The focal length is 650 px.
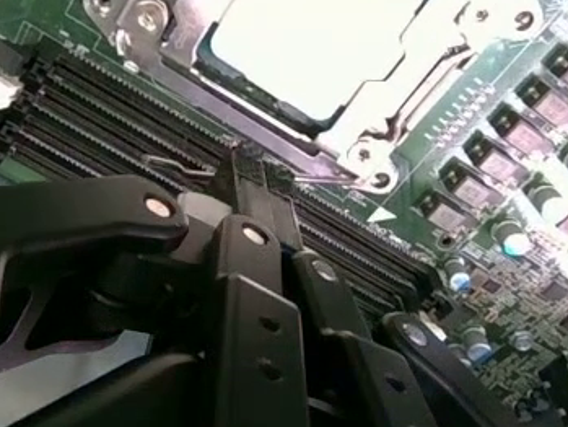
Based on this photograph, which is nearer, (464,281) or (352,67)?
(352,67)

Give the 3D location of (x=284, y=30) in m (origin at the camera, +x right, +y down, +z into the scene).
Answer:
(0.000, -0.046, 0.165)

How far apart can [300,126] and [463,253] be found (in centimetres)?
7.0

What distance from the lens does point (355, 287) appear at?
0.705 feet

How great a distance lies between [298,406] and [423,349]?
46mm

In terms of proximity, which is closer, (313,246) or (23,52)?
(23,52)

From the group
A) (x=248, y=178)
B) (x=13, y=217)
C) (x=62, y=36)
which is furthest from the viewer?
(x=62, y=36)

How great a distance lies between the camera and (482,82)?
185 mm

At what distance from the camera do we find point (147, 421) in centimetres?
7.3

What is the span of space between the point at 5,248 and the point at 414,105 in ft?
0.417

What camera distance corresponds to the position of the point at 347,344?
99 millimetres

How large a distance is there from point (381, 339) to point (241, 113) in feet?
0.283

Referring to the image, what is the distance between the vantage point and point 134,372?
3.17 inches

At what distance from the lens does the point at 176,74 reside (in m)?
0.175

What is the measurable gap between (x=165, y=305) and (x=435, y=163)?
4.44 inches

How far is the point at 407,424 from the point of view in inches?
3.38

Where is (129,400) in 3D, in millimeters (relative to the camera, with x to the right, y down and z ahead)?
(-18, 22, 75)

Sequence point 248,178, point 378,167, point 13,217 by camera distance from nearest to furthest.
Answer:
point 13,217
point 248,178
point 378,167

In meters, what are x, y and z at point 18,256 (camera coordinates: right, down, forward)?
(-0.036, 0.006, 0.083)

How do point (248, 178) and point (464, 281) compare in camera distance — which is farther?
point (464, 281)

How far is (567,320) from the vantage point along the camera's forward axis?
22.9 cm

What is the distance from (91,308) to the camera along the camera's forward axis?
0.104m

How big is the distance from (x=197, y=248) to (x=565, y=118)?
11.8cm
